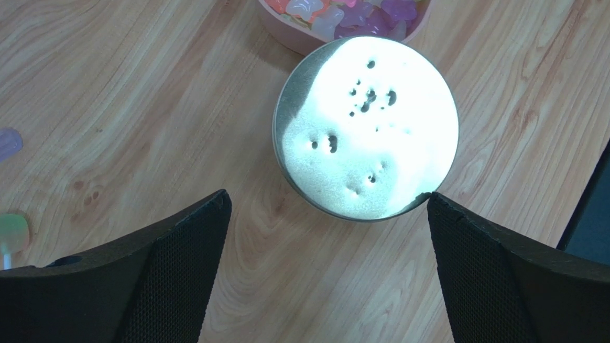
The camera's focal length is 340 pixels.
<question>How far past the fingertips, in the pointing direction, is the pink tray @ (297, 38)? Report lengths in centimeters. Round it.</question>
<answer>roughly 9 cm</answer>
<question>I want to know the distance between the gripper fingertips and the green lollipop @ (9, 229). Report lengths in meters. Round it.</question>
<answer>roughly 0.19 m</answer>
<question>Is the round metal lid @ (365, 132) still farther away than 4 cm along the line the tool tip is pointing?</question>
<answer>no</answer>
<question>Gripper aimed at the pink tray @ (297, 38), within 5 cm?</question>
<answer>yes</answer>
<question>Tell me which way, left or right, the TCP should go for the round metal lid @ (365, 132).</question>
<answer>right</answer>
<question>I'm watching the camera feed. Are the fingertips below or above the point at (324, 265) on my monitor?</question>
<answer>above</answer>
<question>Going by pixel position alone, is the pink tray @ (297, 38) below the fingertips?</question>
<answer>no</answer>
